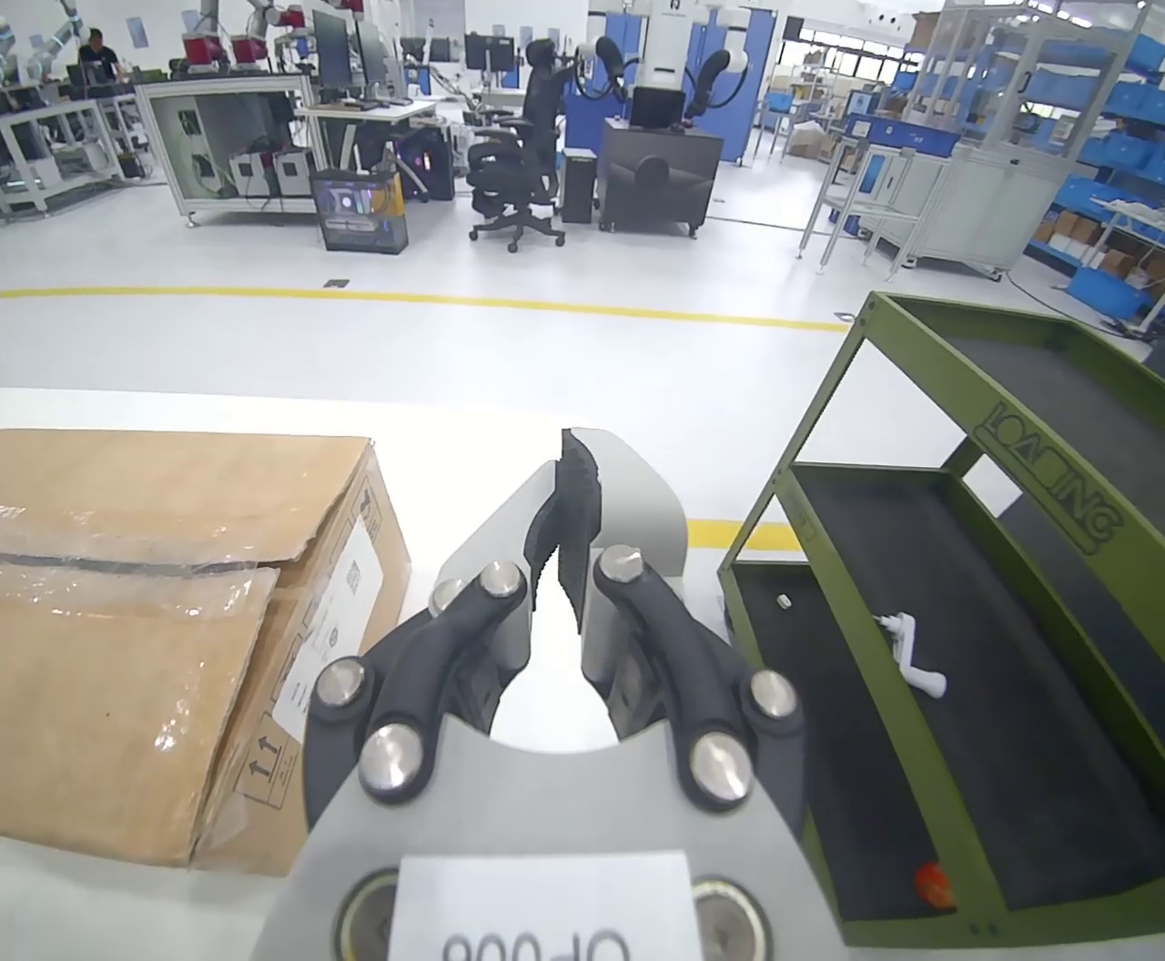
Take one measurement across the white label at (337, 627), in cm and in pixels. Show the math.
Physical size ≈ 12.3 cm
Opposite edges: (291, 736), (373, 546)
Size in the image = √((373 − 291)² + (736 − 546)²) = 207 px
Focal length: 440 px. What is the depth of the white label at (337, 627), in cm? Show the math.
Distance from the camera = focal length × physical size / size in the image = 440 × 12.3 / 207 = 26.1 cm
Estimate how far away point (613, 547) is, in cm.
9.0
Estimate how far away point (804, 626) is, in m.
0.921
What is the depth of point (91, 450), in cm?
28.9
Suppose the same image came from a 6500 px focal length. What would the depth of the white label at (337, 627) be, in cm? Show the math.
Distance from the camera = focal length × physical size / size in the image = 6500 × 12.3 / 207 = 386.2 cm
